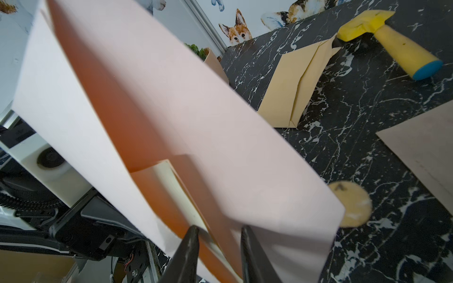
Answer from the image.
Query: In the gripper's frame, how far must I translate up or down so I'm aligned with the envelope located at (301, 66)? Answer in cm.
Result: Up 7.4 centimetres.
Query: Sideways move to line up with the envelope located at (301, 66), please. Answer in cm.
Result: Right 17.9 centimetres.
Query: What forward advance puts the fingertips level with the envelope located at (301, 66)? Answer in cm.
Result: 32.8 centimetres.
